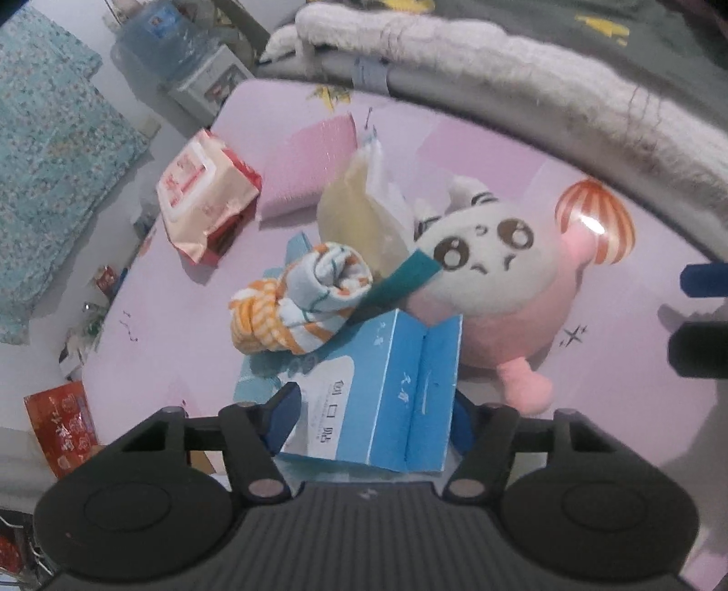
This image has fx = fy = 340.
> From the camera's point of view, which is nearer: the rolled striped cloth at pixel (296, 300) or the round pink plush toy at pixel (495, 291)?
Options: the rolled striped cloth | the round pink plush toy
the round pink plush toy
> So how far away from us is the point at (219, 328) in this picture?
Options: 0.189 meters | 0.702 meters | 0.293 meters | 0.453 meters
0.293 meters
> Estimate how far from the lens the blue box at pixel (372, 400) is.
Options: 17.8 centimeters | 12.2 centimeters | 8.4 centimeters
12.2 centimeters
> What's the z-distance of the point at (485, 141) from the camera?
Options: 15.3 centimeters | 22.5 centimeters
22.5 centimeters
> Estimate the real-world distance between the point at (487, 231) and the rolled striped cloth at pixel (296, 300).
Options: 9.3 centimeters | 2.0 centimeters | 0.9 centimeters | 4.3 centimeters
9.3 centimeters
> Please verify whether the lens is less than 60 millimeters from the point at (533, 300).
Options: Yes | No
No
